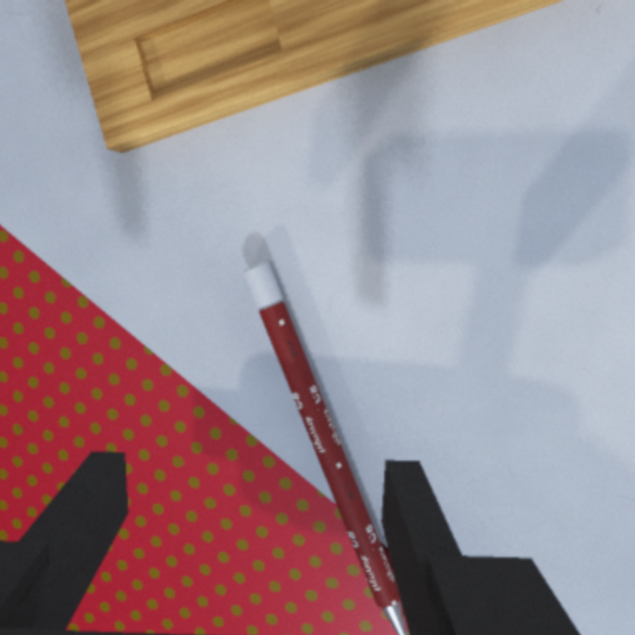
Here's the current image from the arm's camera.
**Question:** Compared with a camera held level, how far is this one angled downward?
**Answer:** Roughly 77 deg

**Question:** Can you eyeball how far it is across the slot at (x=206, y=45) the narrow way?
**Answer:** Roughly 2.0 cm

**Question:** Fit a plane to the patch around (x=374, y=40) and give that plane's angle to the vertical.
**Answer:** Roughly 90 deg

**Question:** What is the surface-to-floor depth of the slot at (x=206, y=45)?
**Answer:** Roughly 0.4 cm

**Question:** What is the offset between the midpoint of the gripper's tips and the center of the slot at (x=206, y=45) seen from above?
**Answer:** Roughly 12.8 cm

